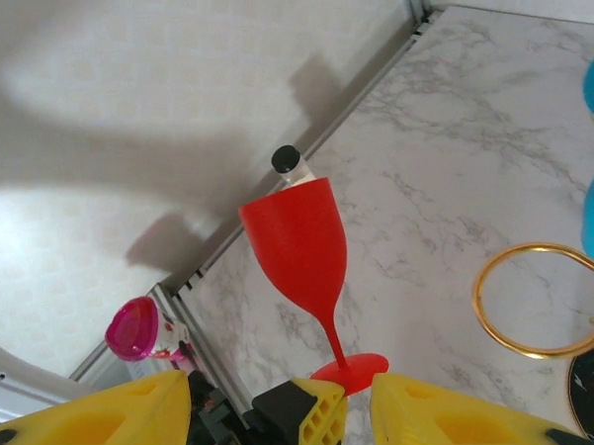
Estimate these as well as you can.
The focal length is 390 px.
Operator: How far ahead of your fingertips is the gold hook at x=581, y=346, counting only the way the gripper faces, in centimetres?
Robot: Around 23.8 cm forward.
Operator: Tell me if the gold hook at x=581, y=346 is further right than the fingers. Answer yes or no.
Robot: Yes
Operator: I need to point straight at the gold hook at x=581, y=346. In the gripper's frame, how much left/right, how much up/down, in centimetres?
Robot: Shift 29.9 cm right and 18.3 cm down.
